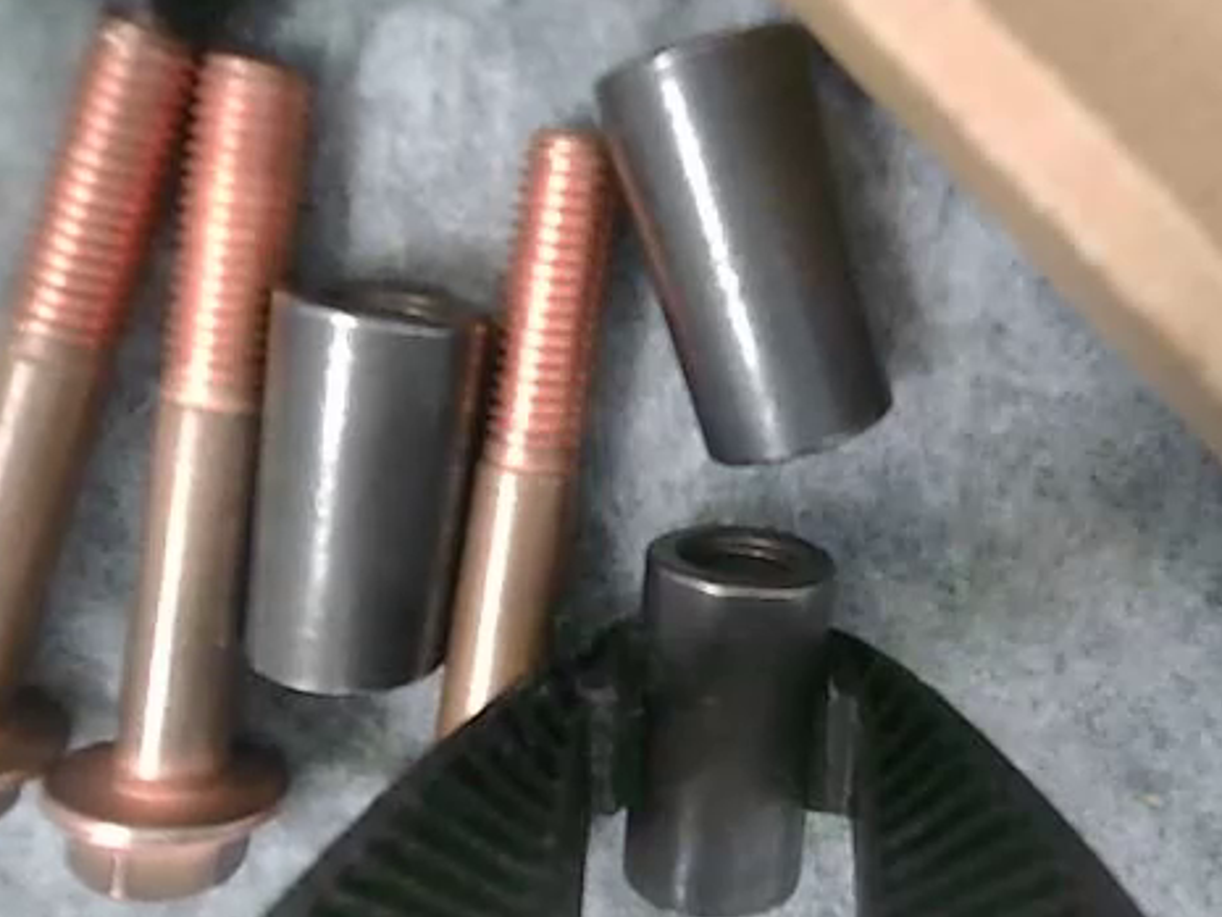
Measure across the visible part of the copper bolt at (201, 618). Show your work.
True span ≈ 7.3 cm
Edges: (140, 897), (301, 163)
Apparent span = √((301 - 140)² + (897 - 163)²) = 751 px
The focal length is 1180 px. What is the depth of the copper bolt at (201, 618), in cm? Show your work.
Depth = focal length × true span / apparent span = 1180 × 7.3 / 751 = 11.5 cm
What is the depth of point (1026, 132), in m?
0.072
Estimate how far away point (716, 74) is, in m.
0.101
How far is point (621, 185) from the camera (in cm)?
11.0
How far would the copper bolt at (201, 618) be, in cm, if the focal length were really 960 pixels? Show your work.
Depth = focal length × true span / apparent span = 960 × 7.3 / 751 = 9.3 cm
